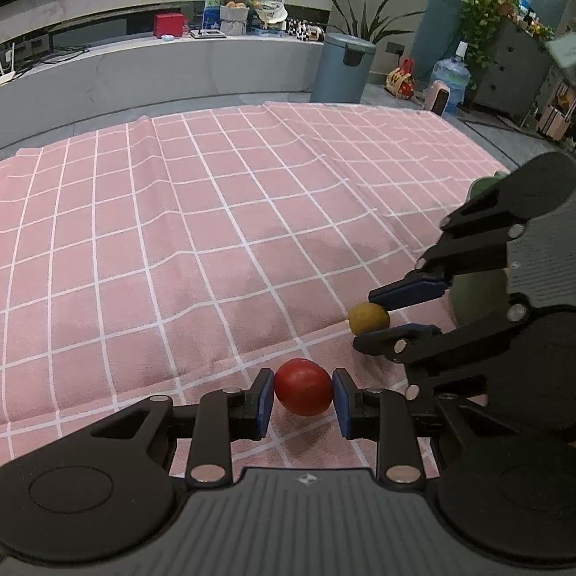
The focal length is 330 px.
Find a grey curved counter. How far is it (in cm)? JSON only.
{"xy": [135, 75], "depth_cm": 106.9}
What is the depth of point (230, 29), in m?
1.20
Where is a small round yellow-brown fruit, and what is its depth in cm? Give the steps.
Pixel: (368, 318)
Endpoints: (347, 321), (387, 312)
Apparent size = √((387 - 347)² + (321 - 312)²) = 41 px
Real size ≈ 2.5 cm
Depth = focal length × real size / apparent size = 330 × 2.5 / 41 = 20.1 cm
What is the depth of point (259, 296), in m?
0.22
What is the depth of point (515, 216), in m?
0.13
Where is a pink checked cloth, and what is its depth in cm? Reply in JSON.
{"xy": [170, 214], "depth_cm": 25.0}
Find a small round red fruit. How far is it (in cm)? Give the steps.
Pixel: (303, 387)
Endpoints: (303, 358), (303, 416)
Apparent size = 416 - 358 = 58 px
Real size ≈ 2.9 cm
Depth = focal length × real size / apparent size = 330 × 2.9 / 58 = 16.5 cm
